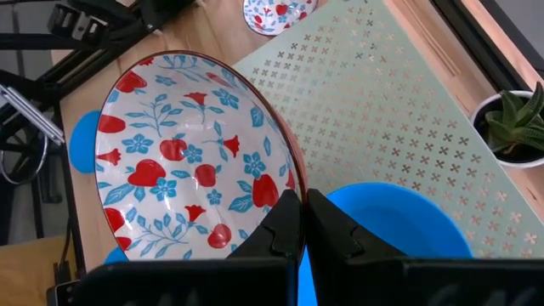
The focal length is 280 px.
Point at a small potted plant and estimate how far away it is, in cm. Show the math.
Position in the image: (507, 119)
Endpoints: (507, 91), (507, 165)
Apparent size = 165 - 91 = 74 px
Real size ~ 7.0 cm
Distance from the camera = focal length * real size / apparent size = 280 * 7.0 / 74 = 26.5 cm
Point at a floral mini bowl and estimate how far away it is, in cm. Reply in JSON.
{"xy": [199, 161], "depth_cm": 16.1}
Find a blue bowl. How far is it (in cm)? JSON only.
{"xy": [403, 218], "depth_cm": 21.6}
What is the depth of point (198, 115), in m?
0.15
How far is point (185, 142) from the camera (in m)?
0.16
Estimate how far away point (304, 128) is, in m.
0.27
